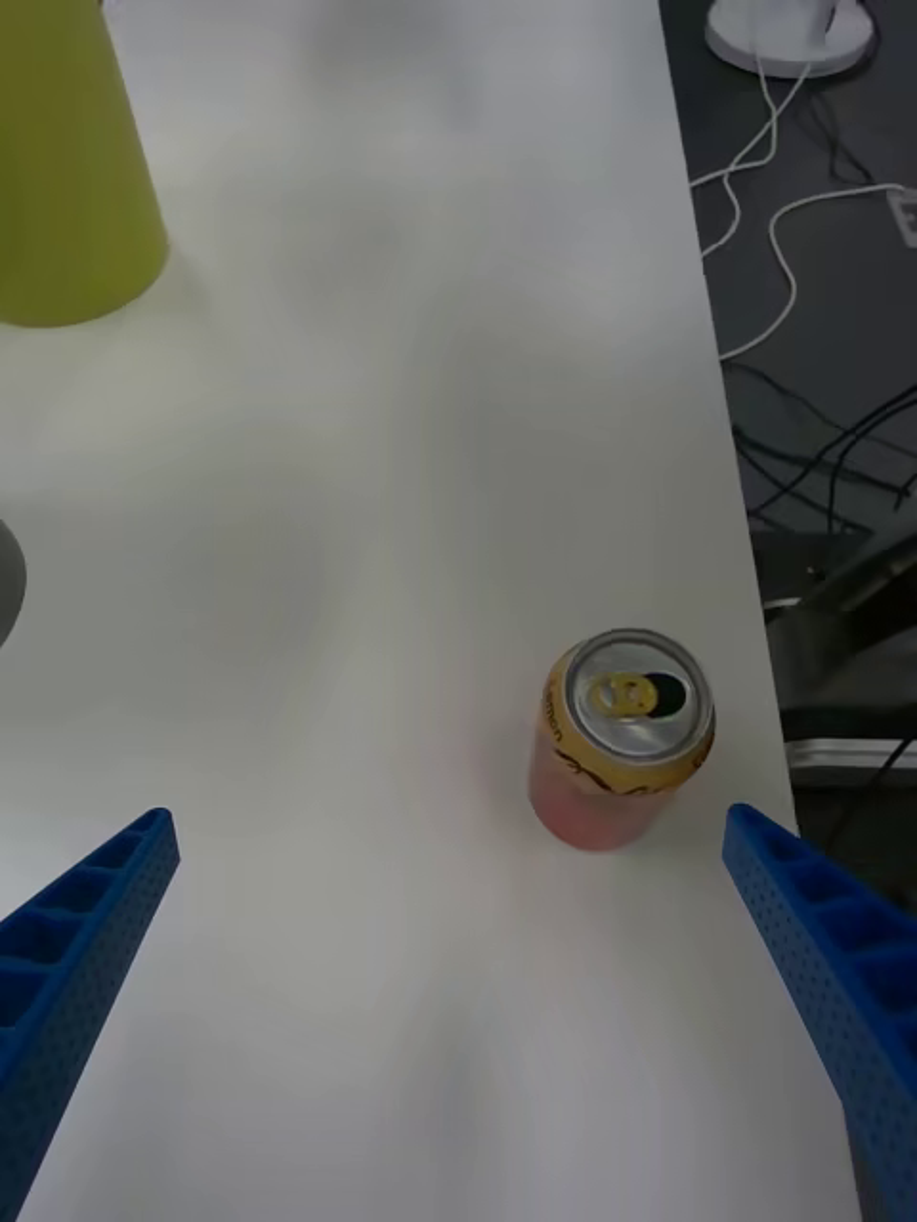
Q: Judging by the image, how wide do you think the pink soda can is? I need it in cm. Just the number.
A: 6.1
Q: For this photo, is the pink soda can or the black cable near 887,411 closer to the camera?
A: pink soda can
